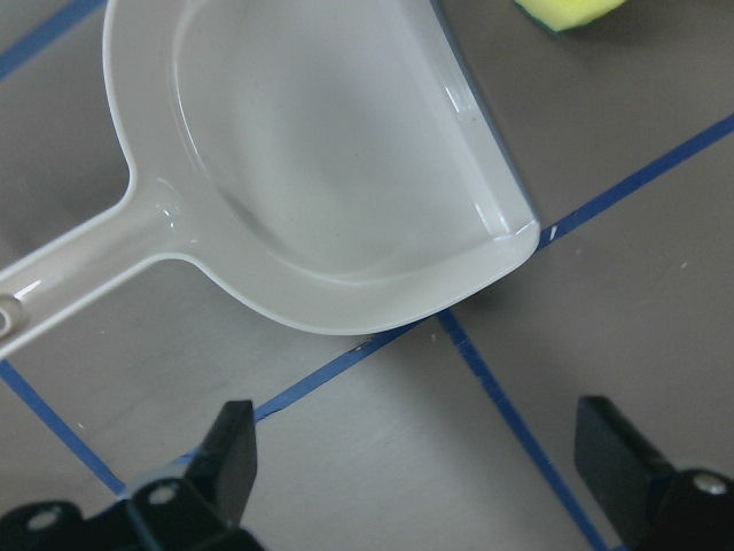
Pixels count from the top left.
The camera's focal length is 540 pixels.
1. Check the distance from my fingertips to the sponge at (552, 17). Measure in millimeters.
~224 millimeters
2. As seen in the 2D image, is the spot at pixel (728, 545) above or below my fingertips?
below
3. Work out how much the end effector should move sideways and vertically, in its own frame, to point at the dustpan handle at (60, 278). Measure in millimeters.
left by 150 millimeters, up by 21 millimeters
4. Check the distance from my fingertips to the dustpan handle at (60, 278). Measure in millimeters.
~170 millimeters
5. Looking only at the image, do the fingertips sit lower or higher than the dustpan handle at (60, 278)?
lower
